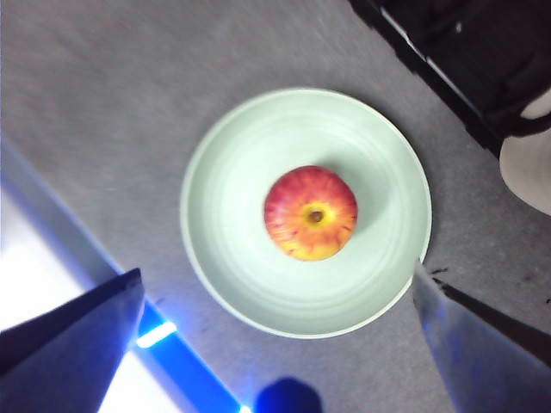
Q1. Identify the one nearer the gripper fingertips: the plate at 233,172 or the apple.
A1. apple

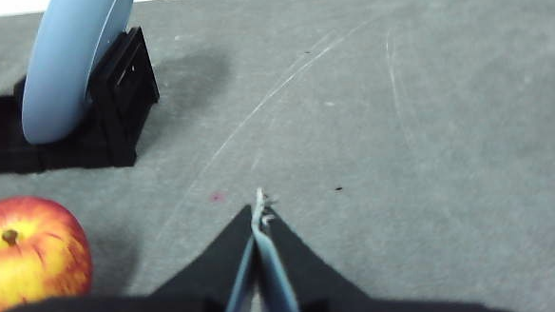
Q2. Identify the one nearer the gripper fingertips: the apple at 13,261 or the blue plate at 80,25.
A2. apple

